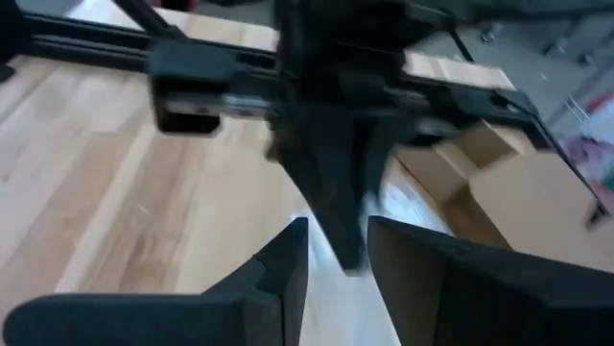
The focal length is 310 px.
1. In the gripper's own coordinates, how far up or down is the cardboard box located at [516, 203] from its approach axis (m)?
0.079 m down
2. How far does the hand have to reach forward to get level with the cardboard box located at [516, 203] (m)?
0.183 m
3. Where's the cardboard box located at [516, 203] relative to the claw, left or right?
Right
